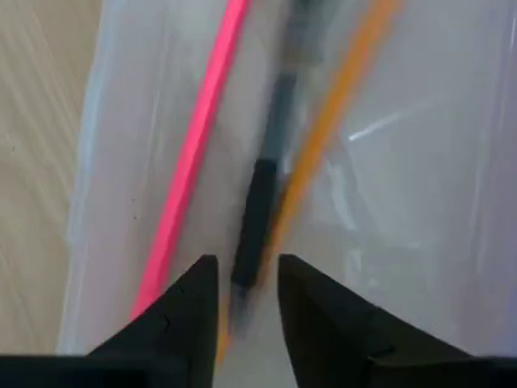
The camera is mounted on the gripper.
Suppose a gust pushed the orange pencil seen at (338, 97) leftward in the camera's view. Would that bring it nearer to the pink pencil seen at (195, 147) side to side?
Yes
Dragging the mouse pointer from the orange pencil seen at (338, 97) to the black pen seen at (259, 198) in this image, which way would it move, right or left?
Left
